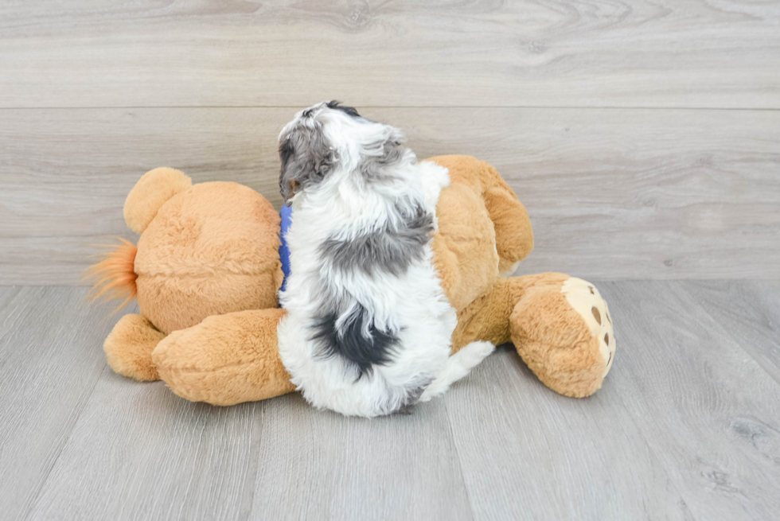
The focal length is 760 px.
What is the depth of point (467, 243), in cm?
67.8
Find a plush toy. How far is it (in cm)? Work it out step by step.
Location: (243, 279)
Opposite edges: (95, 287), (605, 303)
Size in the image = sqrt((605 - 95)**2 + (303 - 287)**2) = 510 px
True size ~ 46.0 cm
Distance from the camera = focal length * true size / size in the image = 760 * 46.0 / 510 = 68.5 cm
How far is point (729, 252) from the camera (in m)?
0.908
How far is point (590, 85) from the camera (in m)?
0.798
